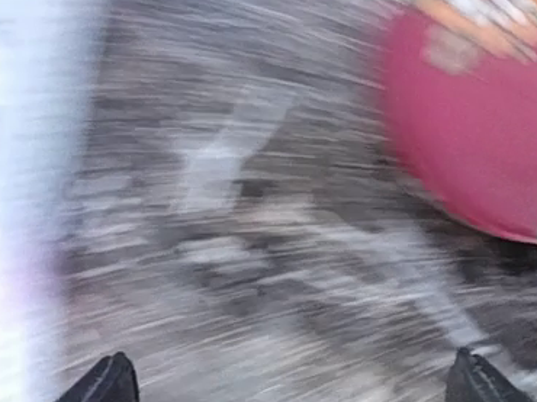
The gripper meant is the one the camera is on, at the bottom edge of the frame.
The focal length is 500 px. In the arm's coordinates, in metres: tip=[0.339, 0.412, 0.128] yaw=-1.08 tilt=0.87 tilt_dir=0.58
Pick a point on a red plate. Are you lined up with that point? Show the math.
Red plate: pixel (530, 99)
Going straight down, the gripper lands at: (319, 364)
Offset right in the image ≈ 0.105 m
Offset up in the image ≈ 0.115 m
Image right, in the arm's axes = (cos(yaw), sin(yaw)) = (cos(-1.08), sin(-1.08)) = (0.471, -0.882)
Image up, in the arm's axes = (-sin(yaw), cos(yaw)) = (0.882, 0.471)
Move = offset right × image right + offset up × image up = 0.105 × (0.471, -0.882) + 0.115 × (0.882, 0.471) = (0.151, -0.038) m
Target = tip + move = (0.339, 0.412) + (0.151, -0.038) = (0.490, 0.374) m
Length of the move = √(0.151² + (-0.038)²) = 0.156 m
Lined up (within 0.02 m)? 0.156 ≥ 0.02, so no
